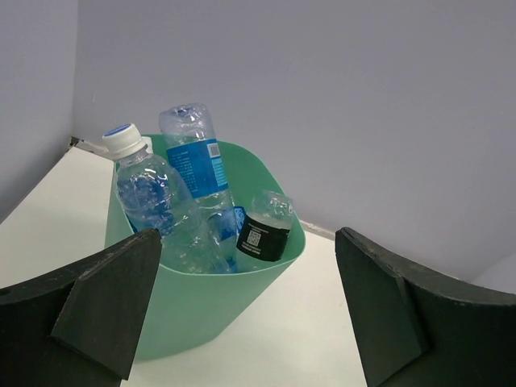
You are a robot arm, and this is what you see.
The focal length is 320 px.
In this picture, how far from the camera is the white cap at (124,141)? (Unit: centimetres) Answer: Approx. 26.0cm.
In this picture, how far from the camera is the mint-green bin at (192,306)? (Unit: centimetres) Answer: Approx. 32.7cm.
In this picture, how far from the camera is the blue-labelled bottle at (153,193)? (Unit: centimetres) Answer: Approx. 28.6cm.
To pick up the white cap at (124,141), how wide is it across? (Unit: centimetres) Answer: Approx. 2.9cm.
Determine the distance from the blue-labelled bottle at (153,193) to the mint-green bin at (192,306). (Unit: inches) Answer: Approx. 5.0in.
